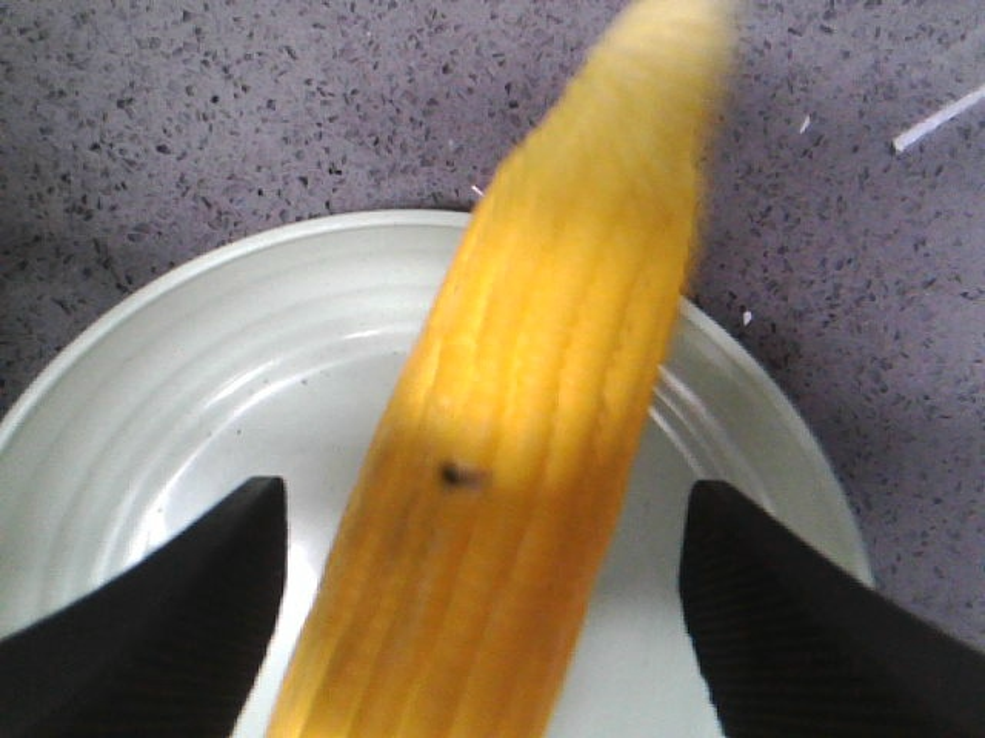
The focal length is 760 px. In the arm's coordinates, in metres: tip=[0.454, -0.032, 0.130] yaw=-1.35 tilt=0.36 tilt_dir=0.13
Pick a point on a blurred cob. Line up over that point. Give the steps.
Blurred cob: at (539, 431)
Where the gripper would land: (489, 512)
Gap right in the image ≈ 0.009 m
Gap up in the image ≈ 0.015 m
Image right, in the arm's axes = (cos(yaw), sin(yaw)) = (cos(-1.35), sin(-1.35)) = (0.219, -0.976)
Image up, in the arm's axes = (-sin(yaw), cos(yaw)) = (0.976, 0.219)
Move = gap right * image right + gap up * image up = 0.009 * (0.219, -0.976) + 0.015 * (0.976, 0.219) = (0.017, -0.005) m
Target = tip + move = (0.454, -0.032) + (0.017, -0.005) = (0.471, -0.037) m
Distance to move = sqrt(0.017^2 + (-0.005)^2) = 0.018 m
Lined up before the move (within 0.02 m)? 0.018 < 0.02, so yes
